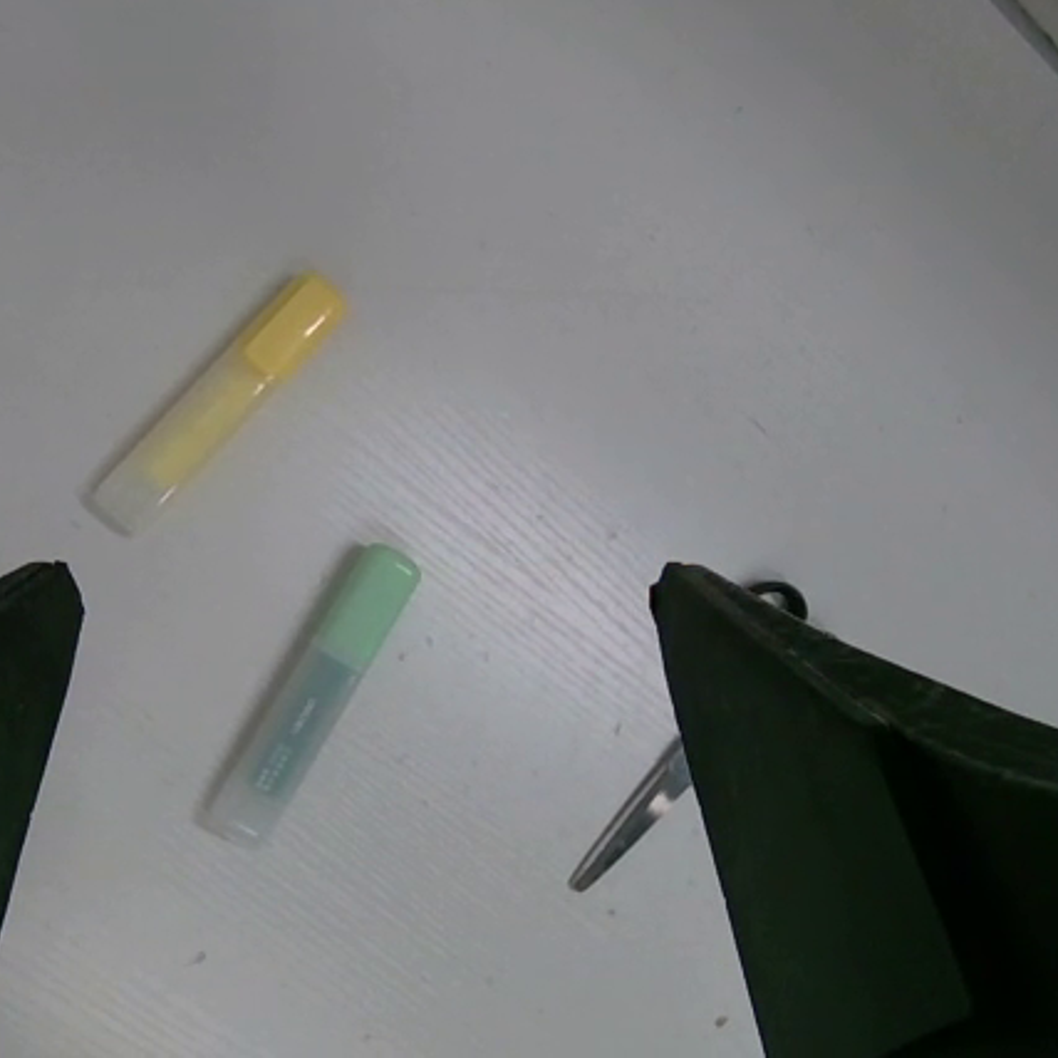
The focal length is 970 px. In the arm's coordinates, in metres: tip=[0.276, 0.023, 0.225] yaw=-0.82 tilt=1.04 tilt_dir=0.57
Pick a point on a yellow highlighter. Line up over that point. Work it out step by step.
Yellow highlighter: at (301, 315)
Spot straight below the gripper: (216, 595)
Offset right in the picture ≈ 0.028 m
Offset up in the picture ≈ 0.103 m
Picture right, in the arm's axes = (cos(yaw), sin(yaw)) = (cos(-0.82), sin(-0.82)) = (0.682, -0.731)
Picture up, in the arm's axes = (-sin(yaw), cos(yaw)) = (0.731, 0.682)
Move = offset right · picture right + offset up · picture up = 0.028 · (0.682, -0.731) + 0.103 · (0.731, 0.682) = (0.094, 0.050) m
Target = tip + move = (0.276, 0.023) + (0.094, 0.050) = (0.370, 0.073) m
Length of the move = √(0.094² + 0.050²) = 0.106 m
Lined up to begin with (within 0.02 m)? 0.106 ≥ 0.02, so no
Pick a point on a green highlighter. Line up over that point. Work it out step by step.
Green highlighter: at (377, 588)
Spot straight below the gripper: (216, 595)
Offset right in the picture ≈ 0.057 m
Offset up in the picture ≈ 0.003 m
Picture right, in the arm's axes = (cos(yaw), sin(yaw)) = (cos(-0.82), sin(-0.82)) = (0.682, -0.731)
Picture up, in the arm's axes = (-sin(yaw), cos(yaw)) = (0.731, 0.682)
Move = offset right · picture right + offset up · picture up = 0.057 · (0.682, -0.731) + 0.003 · (0.731, 0.682) = (0.041, -0.040) m
Target = tip + move = (0.276, 0.023) + (0.041, -0.040) = (0.317, -0.017) m
Length of the move = √(0.041² + (-0.040)²) = 0.057 m
Lined up to begin with (within 0.02 m)? 0.057 ≥ 0.02, so no
